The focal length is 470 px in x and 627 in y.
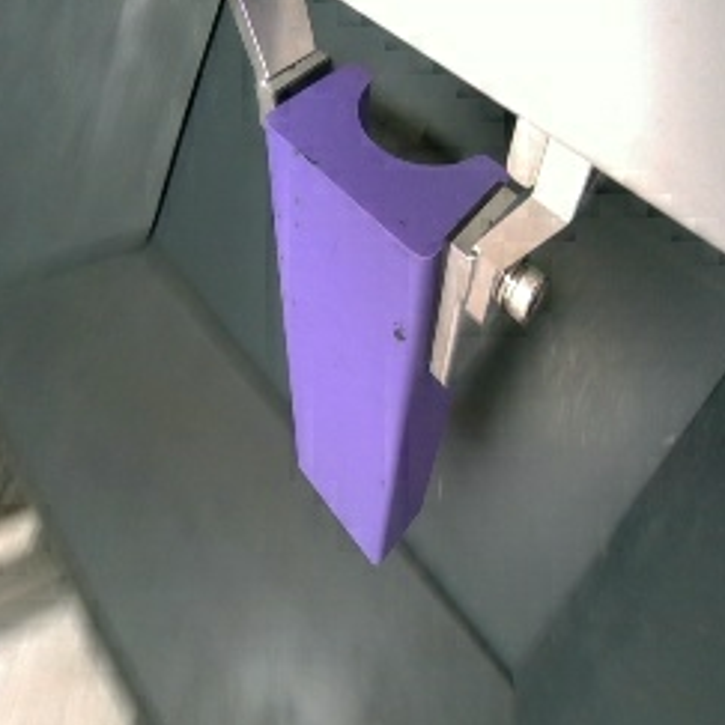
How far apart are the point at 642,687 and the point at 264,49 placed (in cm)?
31.4

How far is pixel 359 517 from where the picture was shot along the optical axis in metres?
0.215

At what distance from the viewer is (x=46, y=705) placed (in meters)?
0.398

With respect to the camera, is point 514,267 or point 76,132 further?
point 76,132

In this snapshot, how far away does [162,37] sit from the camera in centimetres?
46.4

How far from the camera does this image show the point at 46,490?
413mm

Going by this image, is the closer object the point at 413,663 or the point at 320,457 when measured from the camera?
the point at 320,457

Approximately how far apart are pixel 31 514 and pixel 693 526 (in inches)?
20.38

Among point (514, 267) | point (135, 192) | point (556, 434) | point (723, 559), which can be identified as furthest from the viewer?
point (135, 192)

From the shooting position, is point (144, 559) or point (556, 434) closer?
point (556, 434)

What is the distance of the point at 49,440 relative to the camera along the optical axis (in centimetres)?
43.4

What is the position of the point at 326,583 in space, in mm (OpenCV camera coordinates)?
(-29, 136, 380)

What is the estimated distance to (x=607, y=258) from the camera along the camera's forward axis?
12.58 inches

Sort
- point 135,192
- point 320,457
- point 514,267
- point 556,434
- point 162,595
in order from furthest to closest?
point 135,192 → point 162,595 → point 556,434 → point 320,457 → point 514,267

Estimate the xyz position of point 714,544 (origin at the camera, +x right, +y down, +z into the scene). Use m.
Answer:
(0.196, 0.076, 0.262)

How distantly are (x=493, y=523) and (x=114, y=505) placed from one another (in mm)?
326

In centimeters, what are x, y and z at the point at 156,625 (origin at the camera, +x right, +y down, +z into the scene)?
(-16.5, 15.8, 36.6)

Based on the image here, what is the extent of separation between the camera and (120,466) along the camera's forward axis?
42.3 cm

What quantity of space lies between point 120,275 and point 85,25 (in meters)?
0.189

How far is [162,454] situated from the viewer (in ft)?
1.401

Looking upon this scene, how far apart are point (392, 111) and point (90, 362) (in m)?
0.356

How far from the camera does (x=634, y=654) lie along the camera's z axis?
280 millimetres
